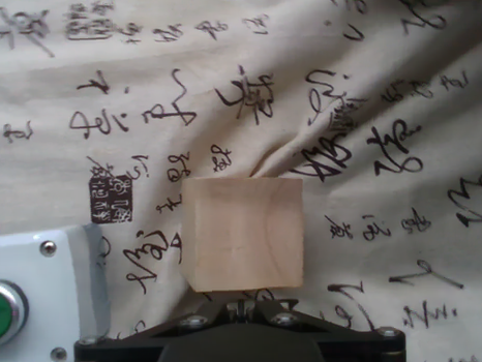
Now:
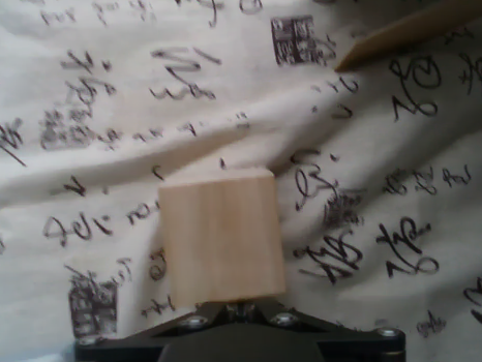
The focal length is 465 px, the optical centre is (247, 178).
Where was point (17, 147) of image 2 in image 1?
[43, 36]
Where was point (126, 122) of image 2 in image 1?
[147, 17]
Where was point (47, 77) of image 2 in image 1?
out of view
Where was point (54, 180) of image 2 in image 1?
[78, 68]
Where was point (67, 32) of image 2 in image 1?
out of view
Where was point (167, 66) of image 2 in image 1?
out of view
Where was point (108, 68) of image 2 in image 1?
out of view
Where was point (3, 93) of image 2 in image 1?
out of view
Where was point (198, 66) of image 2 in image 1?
out of view
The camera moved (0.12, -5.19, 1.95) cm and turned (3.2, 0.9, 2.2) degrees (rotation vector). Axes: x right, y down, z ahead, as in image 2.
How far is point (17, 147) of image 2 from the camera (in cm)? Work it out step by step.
Match in image 1: (43, 36)
Lens distortion: small
Corrected for the turn = (43, 36) rotated by (-3.2, -0.9, -2.2) degrees = (33, 71)
Shift in y = 71 - 147 = -76 px
Pixels from centre = 71 - 178 = -107 px
Depth = (focal length * move down - pixels from centre * move ahead) / shift = (465 * (-5.19) - (-107) * 1.95) / (-76) = (-2413.35 - (-208.65)) / (-76) = -2204.7 / (-76) = 29.0 cm
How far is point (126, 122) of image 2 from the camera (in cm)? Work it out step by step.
Match in image 1: (147, 17)
Lens distortion: small
Corrected for the turn = (147, 17) rotated by (-3.2, -0.9, -2.2) degrees = (136, 49)
Shift in y = 49 - 122 = -73 px
Pixels from centre = 49 - 178 = -129 px
Depth = (focal length * move down - pixels from centre * move ahead) / shift = (465 * (-5.19) - (-129) * 1.95) / (-73) = (-2413.35 - (-251.55)) / (-73) = -2161.8 / (-73) = 29.6 cm
